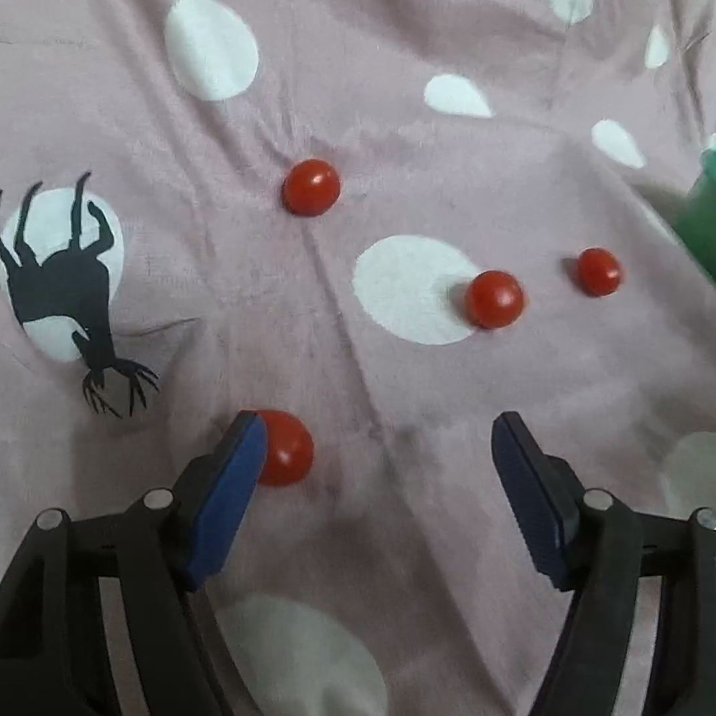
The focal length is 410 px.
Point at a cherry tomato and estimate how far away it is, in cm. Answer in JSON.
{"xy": [492, 295], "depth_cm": 18.3}
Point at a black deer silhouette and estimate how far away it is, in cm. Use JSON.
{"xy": [69, 283], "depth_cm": 11.8}
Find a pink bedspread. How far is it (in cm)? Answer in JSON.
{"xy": [507, 64], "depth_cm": 29.9}
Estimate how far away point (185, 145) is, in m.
0.189
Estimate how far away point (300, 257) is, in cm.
20.5
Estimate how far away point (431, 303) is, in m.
0.199
